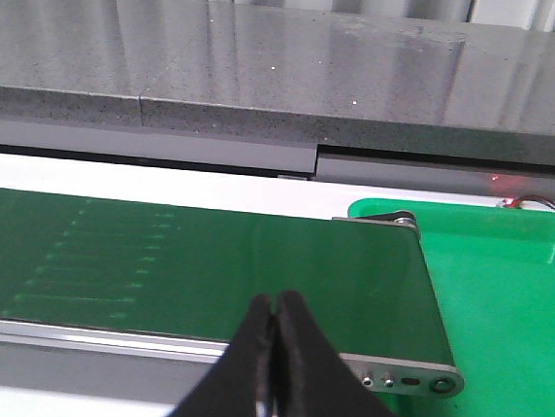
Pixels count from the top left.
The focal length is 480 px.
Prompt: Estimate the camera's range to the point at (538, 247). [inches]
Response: Approximately 20.7 in

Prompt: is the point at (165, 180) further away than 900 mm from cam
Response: No

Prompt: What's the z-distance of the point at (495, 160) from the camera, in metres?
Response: Approximately 0.592 m

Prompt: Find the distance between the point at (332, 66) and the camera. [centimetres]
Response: Approximately 72.5 cm

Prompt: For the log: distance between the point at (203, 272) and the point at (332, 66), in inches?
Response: Approximately 18.5 in

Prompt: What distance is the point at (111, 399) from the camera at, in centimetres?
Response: Approximately 34.6 cm

